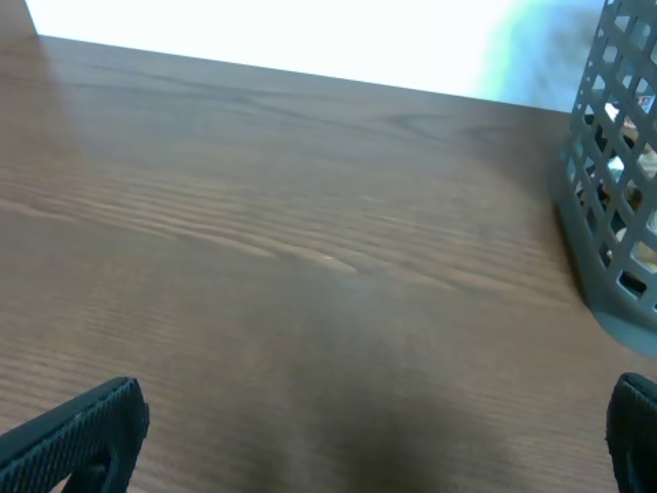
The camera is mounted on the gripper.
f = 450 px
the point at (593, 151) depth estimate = 12 inches
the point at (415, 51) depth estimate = 22 inches
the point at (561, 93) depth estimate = 21 inches
